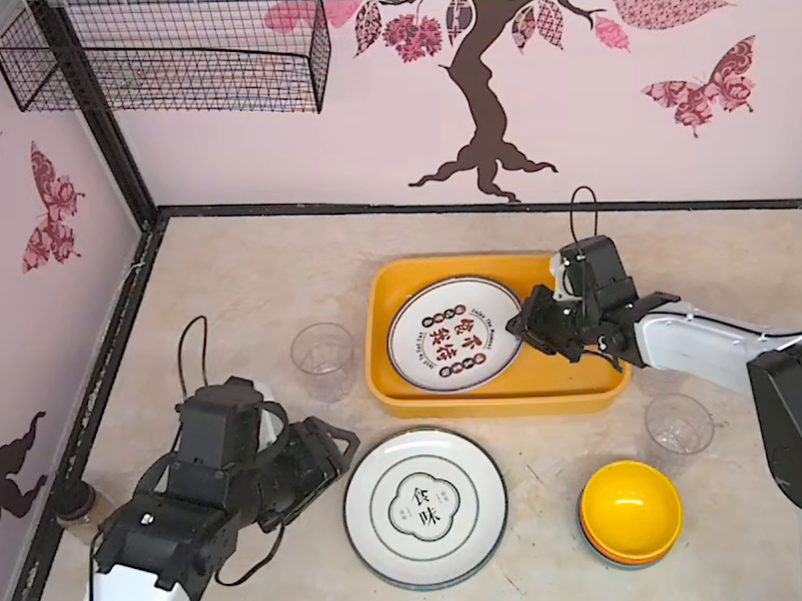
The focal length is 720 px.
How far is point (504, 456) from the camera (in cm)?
95.7
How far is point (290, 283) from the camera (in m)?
1.155
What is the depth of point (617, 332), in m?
0.763
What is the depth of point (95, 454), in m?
0.967
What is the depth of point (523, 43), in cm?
105.9
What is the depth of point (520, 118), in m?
1.165
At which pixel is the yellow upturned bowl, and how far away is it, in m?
(630, 514), 0.873 m
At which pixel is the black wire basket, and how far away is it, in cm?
(65, 53), 98.8 cm
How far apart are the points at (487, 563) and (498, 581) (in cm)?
3.1
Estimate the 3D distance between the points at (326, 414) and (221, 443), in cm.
41.5
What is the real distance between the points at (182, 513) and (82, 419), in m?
0.610
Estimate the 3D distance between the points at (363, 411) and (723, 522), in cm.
48.4
